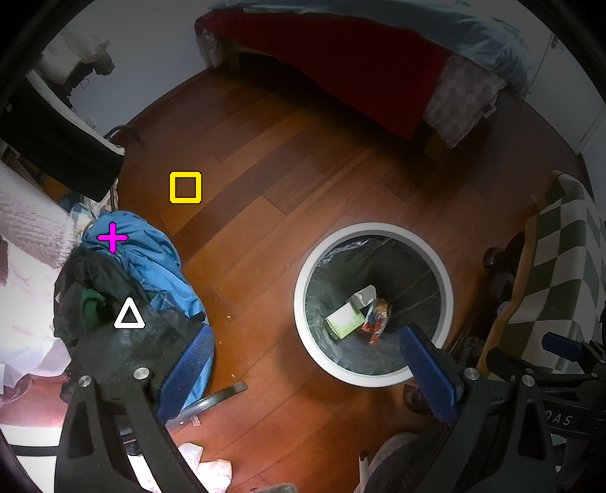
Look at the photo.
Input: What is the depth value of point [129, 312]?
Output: Approximately 0.332 m
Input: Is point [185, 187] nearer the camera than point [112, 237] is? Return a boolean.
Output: False
